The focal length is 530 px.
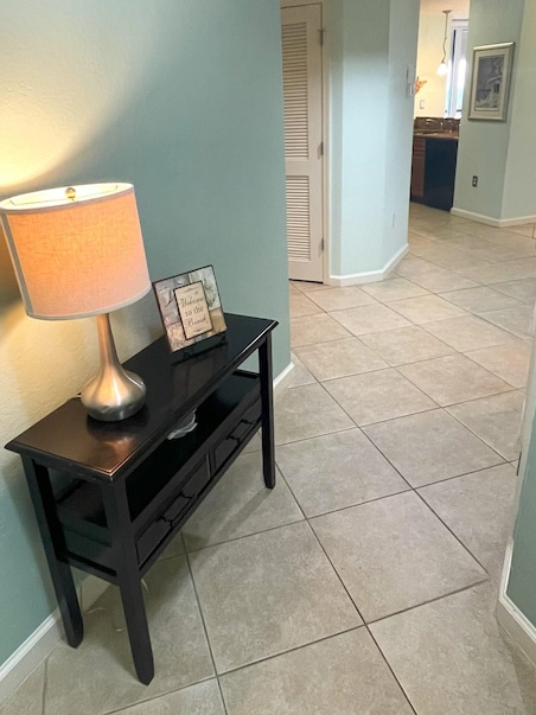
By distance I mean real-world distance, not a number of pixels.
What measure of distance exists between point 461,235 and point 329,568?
4.38 meters

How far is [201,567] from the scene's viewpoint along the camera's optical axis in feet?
6.07

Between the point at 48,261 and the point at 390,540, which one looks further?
the point at 390,540

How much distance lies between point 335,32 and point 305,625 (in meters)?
3.45

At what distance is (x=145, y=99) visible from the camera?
1.55 metres

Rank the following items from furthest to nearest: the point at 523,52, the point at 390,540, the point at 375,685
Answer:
the point at 523,52, the point at 390,540, the point at 375,685

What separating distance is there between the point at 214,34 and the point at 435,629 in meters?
2.06

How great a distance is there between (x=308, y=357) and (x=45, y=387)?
193 cm

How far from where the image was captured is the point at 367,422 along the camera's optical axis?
2.58 metres

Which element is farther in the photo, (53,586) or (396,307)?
(396,307)

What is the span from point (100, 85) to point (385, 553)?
1723mm

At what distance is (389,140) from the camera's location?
3929 millimetres

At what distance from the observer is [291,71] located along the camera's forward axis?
3.59 metres

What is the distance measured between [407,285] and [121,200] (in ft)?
11.1

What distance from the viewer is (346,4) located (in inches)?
131

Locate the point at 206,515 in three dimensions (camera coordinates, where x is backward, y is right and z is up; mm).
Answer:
(-2075, -233, -590)

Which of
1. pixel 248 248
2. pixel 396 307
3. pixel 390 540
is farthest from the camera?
pixel 396 307

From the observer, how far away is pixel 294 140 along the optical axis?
380 cm

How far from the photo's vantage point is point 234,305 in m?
2.28

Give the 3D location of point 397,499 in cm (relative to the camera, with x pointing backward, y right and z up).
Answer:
(-212, 50, -54)

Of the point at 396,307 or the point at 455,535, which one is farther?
the point at 396,307

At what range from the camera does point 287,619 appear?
1.67 meters

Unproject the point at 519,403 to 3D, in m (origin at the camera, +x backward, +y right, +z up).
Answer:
(-2.69, 1.25, -0.22)
